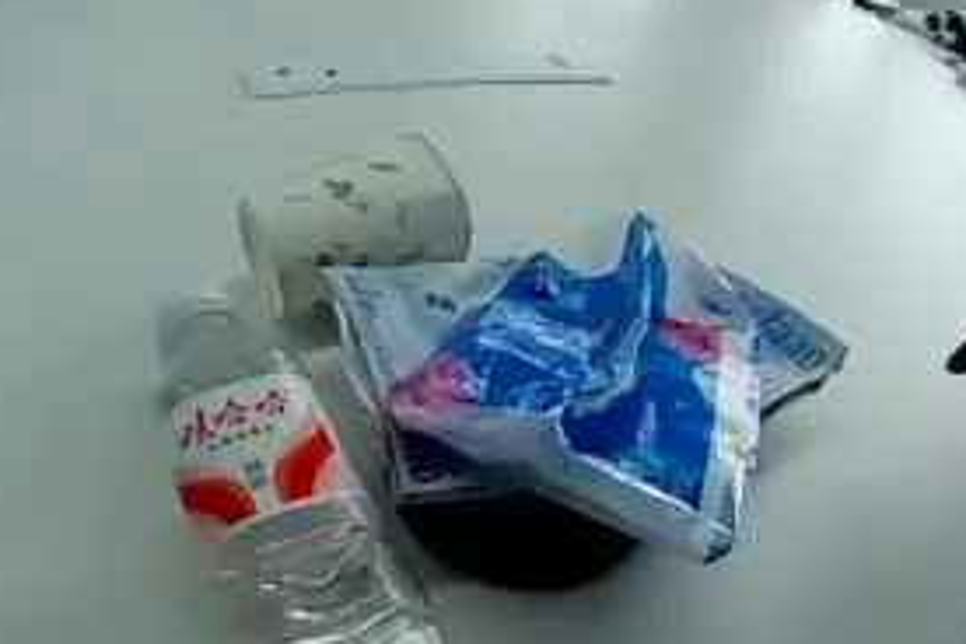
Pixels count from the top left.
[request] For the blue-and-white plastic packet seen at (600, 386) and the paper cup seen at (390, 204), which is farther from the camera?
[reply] paper cup
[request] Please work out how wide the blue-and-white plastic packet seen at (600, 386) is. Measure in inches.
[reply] 4.5
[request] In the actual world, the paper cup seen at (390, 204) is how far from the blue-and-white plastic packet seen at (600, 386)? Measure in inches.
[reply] 5.0
